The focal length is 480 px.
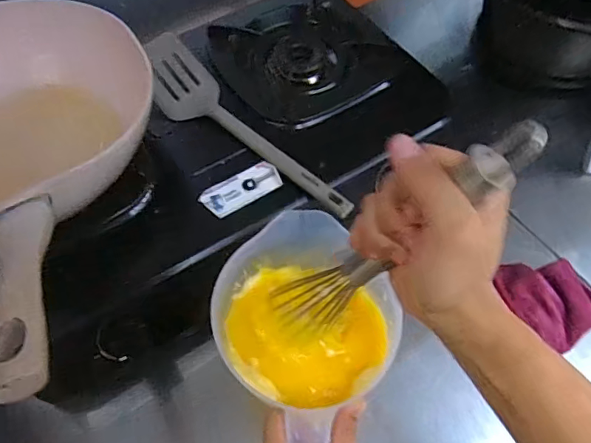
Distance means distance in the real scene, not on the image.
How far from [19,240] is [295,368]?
241 millimetres

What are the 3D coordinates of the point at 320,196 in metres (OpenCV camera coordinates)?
(0.026, -0.027, 0.513)

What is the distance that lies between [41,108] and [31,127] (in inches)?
0.96

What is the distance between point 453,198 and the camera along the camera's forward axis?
25.3 centimetres

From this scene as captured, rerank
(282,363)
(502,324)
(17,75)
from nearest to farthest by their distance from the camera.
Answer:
(502,324) < (282,363) < (17,75)

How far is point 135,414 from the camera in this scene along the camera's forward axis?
59.8 centimetres

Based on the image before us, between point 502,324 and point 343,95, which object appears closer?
point 502,324

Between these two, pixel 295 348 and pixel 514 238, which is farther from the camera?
pixel 514 238

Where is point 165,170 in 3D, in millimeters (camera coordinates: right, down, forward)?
(-154, -61, 561)

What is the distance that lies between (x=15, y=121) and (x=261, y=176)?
28.2cm

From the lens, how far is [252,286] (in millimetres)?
441

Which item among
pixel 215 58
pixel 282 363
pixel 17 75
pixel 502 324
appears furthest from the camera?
pixel 215 58

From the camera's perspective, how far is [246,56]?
2.061 feet

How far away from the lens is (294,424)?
1.187 feet

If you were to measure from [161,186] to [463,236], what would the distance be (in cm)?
39.7

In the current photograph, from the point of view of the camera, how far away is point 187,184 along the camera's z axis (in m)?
0.576

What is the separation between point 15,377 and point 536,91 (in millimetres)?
765

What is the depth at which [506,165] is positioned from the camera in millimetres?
259

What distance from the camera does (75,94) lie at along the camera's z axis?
0.531m

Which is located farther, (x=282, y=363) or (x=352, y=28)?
(x=352, y=28)

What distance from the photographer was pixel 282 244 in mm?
423

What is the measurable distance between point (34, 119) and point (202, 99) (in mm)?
193

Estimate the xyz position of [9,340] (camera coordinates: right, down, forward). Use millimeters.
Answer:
(-156, 65, 251)
